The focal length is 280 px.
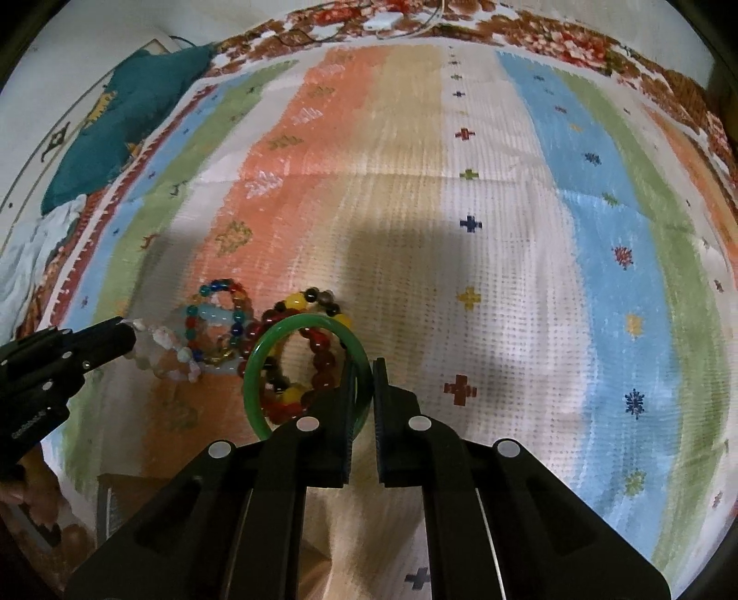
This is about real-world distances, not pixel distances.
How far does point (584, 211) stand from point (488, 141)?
0.11 metres

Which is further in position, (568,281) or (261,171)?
(261,171)

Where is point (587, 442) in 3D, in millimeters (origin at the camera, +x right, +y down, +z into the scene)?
(133, 84, 117)

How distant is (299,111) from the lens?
30.1 centimetres

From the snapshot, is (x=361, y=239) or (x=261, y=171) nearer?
(x=361, y=239)

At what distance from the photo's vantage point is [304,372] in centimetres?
16.9

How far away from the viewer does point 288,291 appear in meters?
0.19

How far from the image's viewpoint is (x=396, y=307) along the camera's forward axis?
0.18 metres

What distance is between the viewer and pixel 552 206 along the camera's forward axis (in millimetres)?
184

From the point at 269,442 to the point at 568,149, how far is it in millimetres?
341

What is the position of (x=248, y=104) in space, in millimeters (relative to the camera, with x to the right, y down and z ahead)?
(-194, -321, 347)

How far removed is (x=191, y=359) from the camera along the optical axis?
0.17 meters

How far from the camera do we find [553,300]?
0.16 m

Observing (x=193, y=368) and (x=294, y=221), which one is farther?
(x=294, y=221)

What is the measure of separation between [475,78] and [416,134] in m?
0.19

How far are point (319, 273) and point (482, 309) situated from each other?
0.364 ft

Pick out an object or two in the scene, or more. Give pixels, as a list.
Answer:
- cardboard box (125, 499)
- green bangle (263, 356)

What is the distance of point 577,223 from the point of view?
17.5cm
